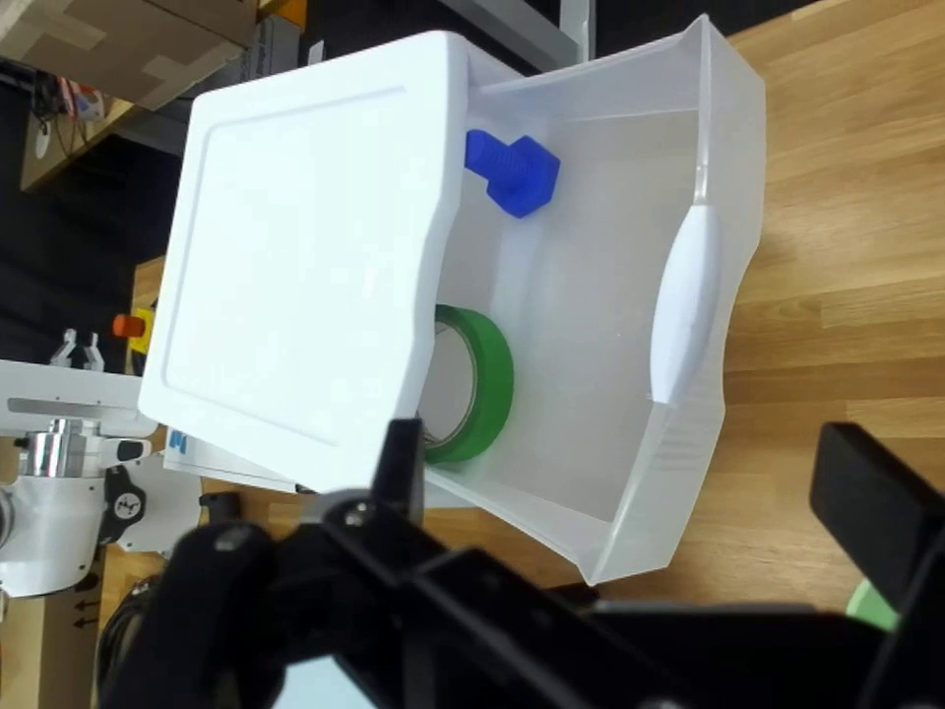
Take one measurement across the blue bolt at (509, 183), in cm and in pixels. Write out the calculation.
True span ≈ 4.4 cm
Edge pixels: (505, 212), (515, 141)
Apparent span = sqrt((515 - 505)^2 + (212 - 141)^2) = 72 px
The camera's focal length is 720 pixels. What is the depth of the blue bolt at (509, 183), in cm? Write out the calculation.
Distance from the camera = focal length * true span / apparent span = 720 * 4.4 / 72 = 44.0 cm
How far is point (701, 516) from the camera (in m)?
0.599
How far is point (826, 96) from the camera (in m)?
0.571
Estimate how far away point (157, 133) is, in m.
2.186
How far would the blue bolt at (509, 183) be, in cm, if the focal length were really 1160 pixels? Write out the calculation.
Distance from the camera = focal length * true span / apparent span = 1160 * 4.4 / 72 = 70.9 cm
